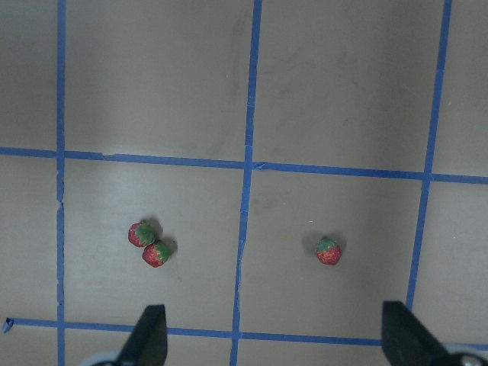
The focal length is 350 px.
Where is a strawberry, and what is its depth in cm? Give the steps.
Location: (328, 248)
Opposite edges: (324, 263), (332, 240)
Size in pixels = sqrt((332 - 324)^2 + (263 - 240)^2) = 24 px
Physical size: about 3.0 cm
Depth = focal length * physical size / size in pixels = 350 * 3.0 / 24 = 43.8 cm
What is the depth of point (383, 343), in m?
0.145
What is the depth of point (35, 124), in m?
0.452
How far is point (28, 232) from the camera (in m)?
0.471
